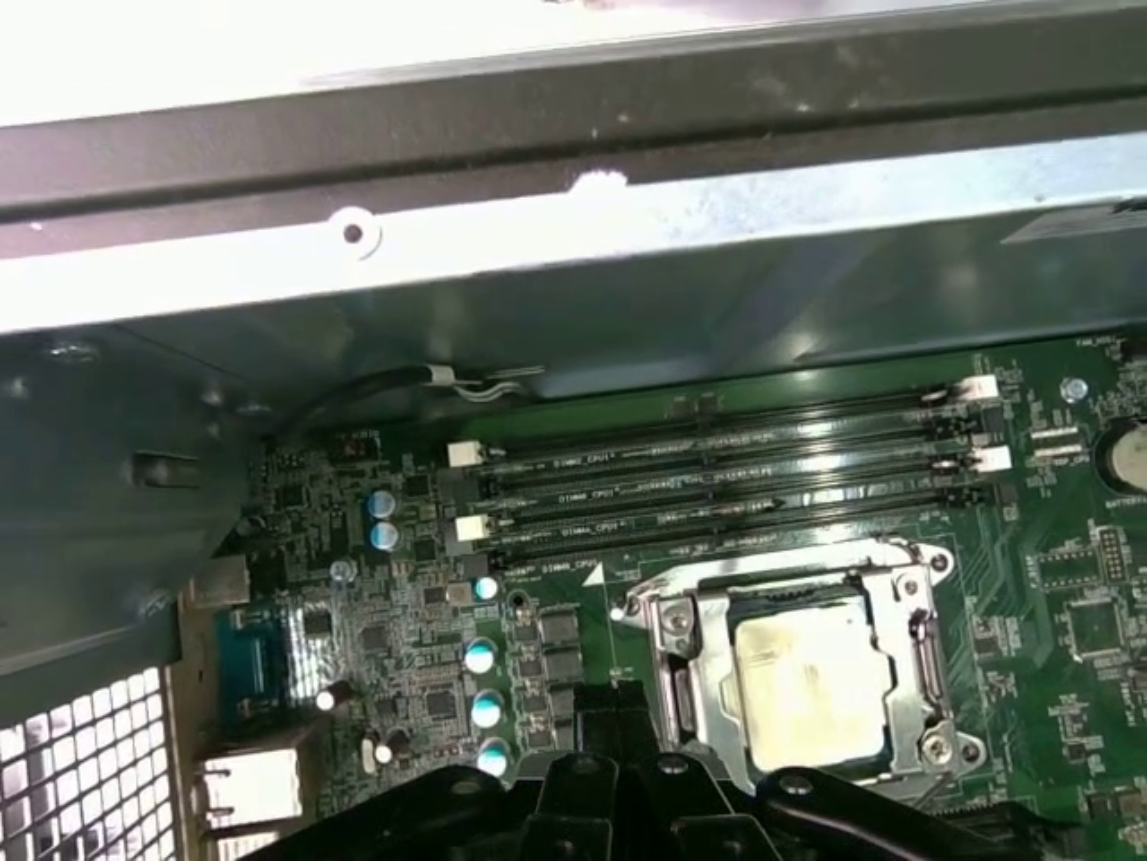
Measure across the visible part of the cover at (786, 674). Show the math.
Real span ≈ 8.2 cm
Endpoints: (659, 693), (939, 652)
Apparent span = sqrt((939 - 659)^2 + (693 - 652)^2) = 283 px
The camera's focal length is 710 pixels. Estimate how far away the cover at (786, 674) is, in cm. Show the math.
Distance = focal length * real span / apparent span = 710 * 8.2 / 283 = 20.6 cm
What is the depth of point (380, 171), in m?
0.065
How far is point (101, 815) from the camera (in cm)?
14.2
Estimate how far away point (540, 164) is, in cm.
6.5
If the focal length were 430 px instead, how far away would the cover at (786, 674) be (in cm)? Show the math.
Distance = focal length * real span / apparent span = 430 * 8.2 / 283 = 12.5 cm
